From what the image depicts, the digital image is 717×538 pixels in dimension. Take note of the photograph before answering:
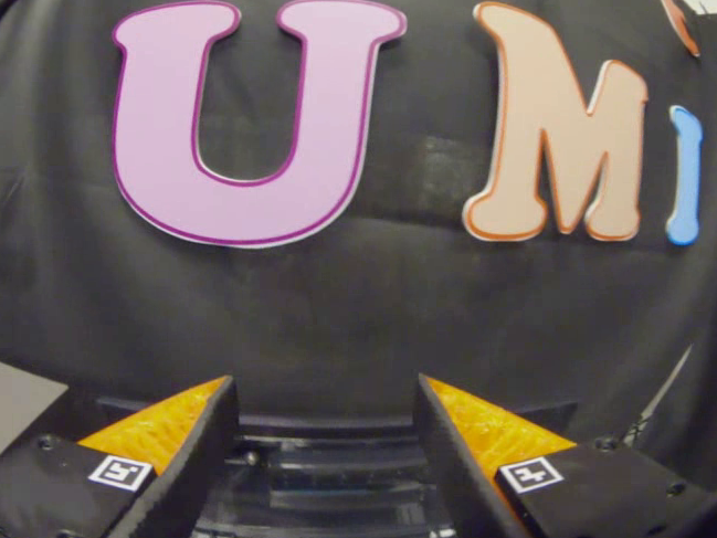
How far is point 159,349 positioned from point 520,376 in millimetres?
468

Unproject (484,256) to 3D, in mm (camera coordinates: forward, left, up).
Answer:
(374, -136, 13)

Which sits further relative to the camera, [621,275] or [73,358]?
[621,275]

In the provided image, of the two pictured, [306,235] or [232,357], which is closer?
[306,235]

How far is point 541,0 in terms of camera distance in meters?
0.289

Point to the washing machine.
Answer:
(330, 537)

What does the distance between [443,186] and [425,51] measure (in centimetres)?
16.0

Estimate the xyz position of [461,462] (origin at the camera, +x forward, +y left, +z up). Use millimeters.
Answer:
(88, -30, -64)

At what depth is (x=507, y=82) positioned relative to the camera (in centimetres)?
29.3

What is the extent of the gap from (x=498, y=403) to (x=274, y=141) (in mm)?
477

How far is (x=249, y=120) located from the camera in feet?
1.017

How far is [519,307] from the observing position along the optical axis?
1.330 feet

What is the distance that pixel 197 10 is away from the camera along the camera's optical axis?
0.845ft

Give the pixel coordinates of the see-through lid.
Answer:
(319, 482)

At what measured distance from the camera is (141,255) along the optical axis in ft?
1.132

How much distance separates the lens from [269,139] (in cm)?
31.7

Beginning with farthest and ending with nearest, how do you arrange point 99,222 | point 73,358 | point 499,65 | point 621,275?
point 621,275, point 73,358, point 99,222, point 499,65

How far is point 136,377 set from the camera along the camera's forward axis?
0.391 metres

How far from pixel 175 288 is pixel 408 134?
1.000 feet
